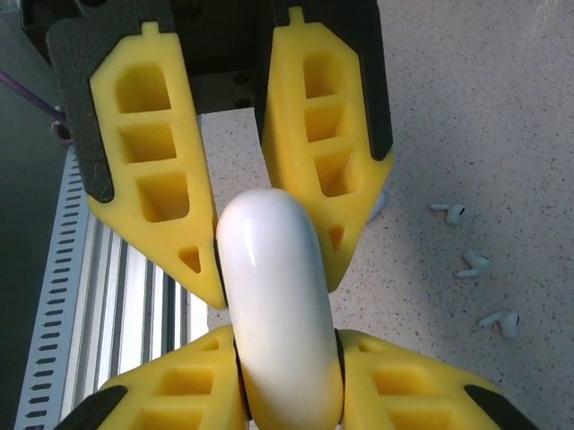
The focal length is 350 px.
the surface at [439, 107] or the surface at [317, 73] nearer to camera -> The surface at [317, 73].
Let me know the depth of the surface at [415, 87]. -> About 435 mm.
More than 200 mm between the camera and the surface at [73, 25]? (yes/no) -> No.
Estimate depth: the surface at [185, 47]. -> About 105 mm.
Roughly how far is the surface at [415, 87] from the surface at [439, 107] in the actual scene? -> About 42 mm.
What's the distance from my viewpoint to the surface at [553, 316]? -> About 307 mm.
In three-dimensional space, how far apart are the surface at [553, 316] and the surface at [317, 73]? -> About 340 mm.
